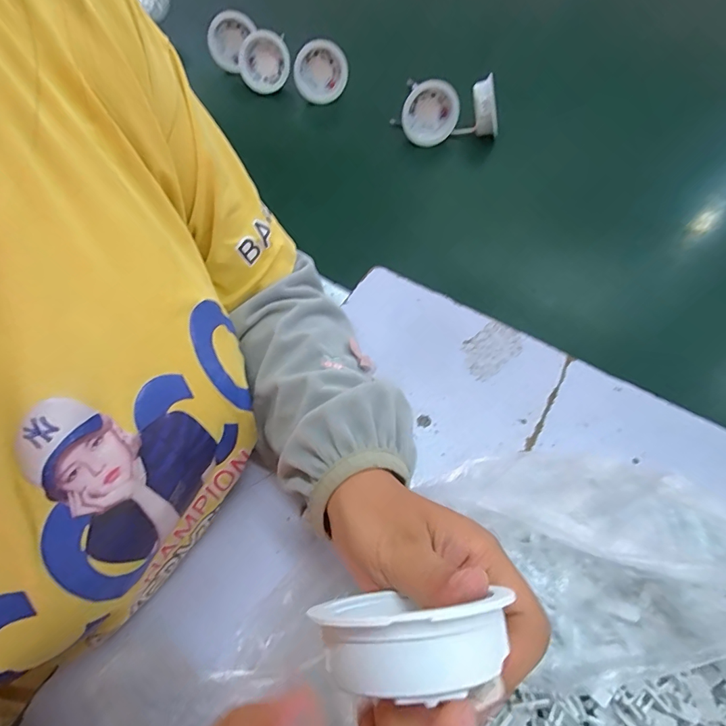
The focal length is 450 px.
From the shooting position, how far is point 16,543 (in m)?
0.19

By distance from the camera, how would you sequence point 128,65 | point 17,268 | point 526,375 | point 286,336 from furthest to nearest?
1. point 526,375
2. point 286,336
3. point 128,65
4. point 17,268

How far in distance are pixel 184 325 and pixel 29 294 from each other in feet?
0.23

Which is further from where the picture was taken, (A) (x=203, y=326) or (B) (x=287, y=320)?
(B) (x=287, y=320)

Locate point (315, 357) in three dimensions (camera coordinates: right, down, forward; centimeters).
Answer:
(-3.2, -0.3, 30.3)

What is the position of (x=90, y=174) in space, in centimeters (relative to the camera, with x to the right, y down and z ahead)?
(-12.6, -8.7, 21.0)

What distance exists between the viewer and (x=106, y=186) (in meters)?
0.22

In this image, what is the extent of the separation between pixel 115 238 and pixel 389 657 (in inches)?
8.46

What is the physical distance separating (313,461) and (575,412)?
0.782 feet

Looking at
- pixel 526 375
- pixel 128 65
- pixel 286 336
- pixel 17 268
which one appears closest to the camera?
pixel 17 268

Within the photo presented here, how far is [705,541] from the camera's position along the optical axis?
0.26 metres

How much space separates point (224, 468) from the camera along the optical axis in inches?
11.70

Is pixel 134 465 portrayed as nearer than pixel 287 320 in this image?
Yes

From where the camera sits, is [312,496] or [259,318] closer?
[312,496]

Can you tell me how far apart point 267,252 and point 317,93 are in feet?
1.55

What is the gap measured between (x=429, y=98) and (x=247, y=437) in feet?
1.73

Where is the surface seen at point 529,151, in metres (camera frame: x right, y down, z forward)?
(0.659, -0.836, 1.796)

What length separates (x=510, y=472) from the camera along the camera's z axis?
1.013 ft

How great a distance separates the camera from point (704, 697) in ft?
0.84

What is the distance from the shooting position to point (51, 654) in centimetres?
22.0

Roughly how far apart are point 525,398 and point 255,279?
23.5 centimetres

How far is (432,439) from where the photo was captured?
1.182 ft

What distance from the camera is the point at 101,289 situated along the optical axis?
216 mm
